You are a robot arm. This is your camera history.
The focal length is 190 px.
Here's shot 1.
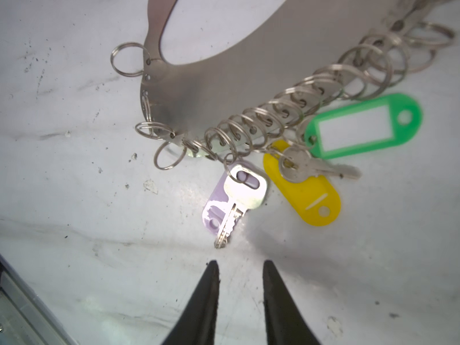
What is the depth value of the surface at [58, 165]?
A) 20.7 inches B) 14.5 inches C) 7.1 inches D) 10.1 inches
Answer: C
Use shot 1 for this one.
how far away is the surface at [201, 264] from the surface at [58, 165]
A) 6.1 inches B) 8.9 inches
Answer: A
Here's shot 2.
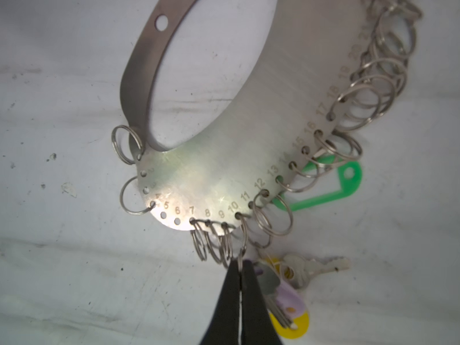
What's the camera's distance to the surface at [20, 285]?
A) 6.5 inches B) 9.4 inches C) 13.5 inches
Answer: A
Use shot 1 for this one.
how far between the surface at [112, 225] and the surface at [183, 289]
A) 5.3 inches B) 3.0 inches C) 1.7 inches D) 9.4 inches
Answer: B
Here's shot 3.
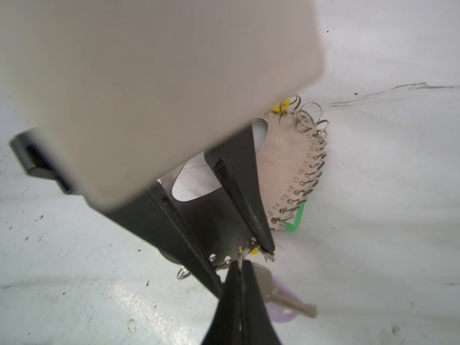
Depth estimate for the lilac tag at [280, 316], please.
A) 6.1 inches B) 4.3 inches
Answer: A
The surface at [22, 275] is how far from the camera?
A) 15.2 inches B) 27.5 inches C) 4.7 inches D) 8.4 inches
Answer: D
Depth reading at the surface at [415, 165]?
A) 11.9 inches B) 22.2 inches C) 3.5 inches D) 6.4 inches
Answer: D
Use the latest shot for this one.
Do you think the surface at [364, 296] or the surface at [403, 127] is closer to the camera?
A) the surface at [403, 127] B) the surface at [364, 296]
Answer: B
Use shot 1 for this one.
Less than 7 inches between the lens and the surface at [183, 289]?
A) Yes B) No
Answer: A
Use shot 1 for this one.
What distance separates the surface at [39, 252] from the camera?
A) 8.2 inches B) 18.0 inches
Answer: A
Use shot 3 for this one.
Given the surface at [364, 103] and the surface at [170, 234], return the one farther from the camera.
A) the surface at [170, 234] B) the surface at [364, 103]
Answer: B
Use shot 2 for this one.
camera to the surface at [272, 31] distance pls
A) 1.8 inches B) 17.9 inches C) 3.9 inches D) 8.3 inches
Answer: C
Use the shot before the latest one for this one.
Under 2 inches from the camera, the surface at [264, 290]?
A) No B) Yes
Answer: A
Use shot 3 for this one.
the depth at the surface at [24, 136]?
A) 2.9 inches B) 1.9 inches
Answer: A
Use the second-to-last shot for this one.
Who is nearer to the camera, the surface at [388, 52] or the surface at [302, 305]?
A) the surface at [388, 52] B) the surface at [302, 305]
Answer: A
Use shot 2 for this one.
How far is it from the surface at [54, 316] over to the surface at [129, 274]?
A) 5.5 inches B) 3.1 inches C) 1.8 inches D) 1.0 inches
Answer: B
